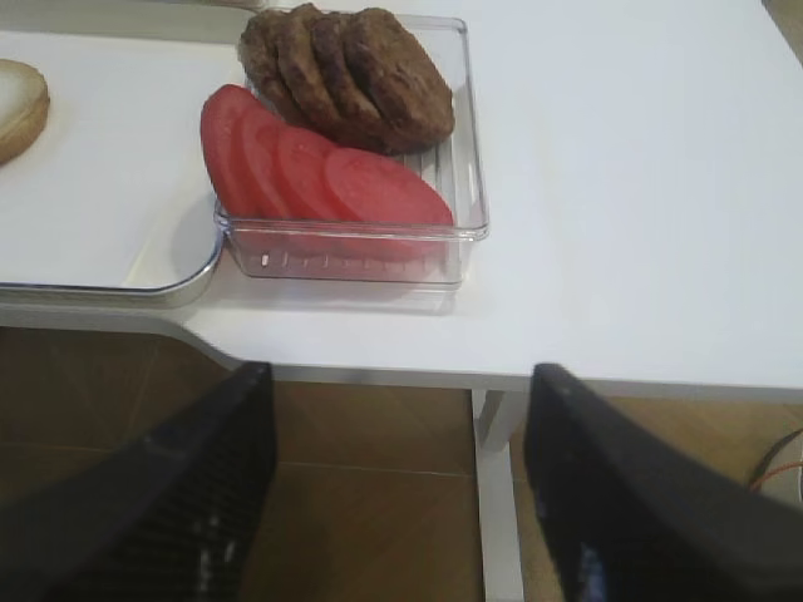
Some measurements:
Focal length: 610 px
<question>Move the jaws to point at the bun at 23,87: how far each way in centimeters?</question>
<answer>left: 23.1 and up: 4.0</answer>
<question>Determine if the end effector, advanced 43 cm along its pointing direction, would still be short of the bun at 23,87. Write 1 for yes and 0 for no.</question>
<answer>0</answer>
